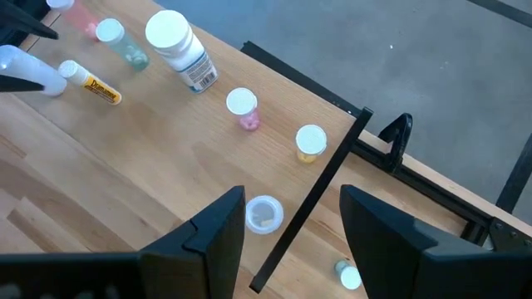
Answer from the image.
vertical offset, wrist-cam image, gripper line to the small bottle at 174,41
Use meters. Roughly is fine. Up by 0.06 m.
in the cam frame, jaws up or down toward the white bottle at 21,66 Up.
quick check: the small bottle at 174,41 left or right of the tool tip Left.
How far are the pincers' tips from the white cap at 311,137? Use meters. Roughly is fine. ~0.13 m.
Is the small bottle at 174,41 beyond where the jaws end up after a 0.36 m advance along their pointing direction? Return a boolean. False
Is the white bottle at 21,66 located at the right of the gripper, in this picture? Return a boolean. False
